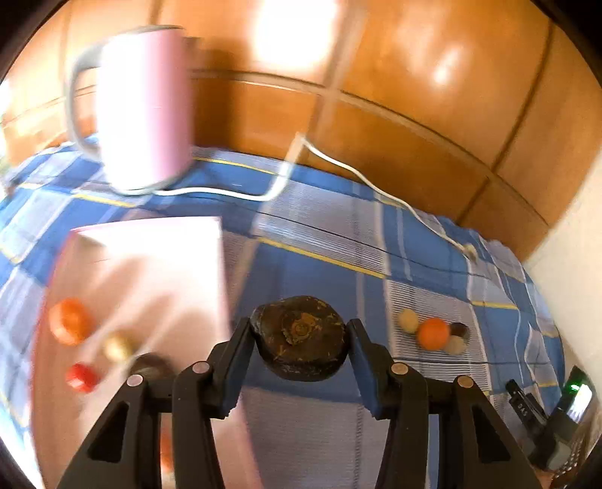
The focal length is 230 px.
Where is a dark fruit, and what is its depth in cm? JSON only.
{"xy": [301, 340], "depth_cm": 9.7}
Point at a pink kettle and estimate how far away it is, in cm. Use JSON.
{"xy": [151, 117], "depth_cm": 20.2}
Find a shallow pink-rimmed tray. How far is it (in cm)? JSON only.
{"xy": [149, 279], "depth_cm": 19.1}
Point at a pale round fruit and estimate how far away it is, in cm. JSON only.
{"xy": [408, 321], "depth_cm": 22.6}
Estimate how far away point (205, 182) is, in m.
0.310
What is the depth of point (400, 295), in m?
0.269
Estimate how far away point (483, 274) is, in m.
0.308
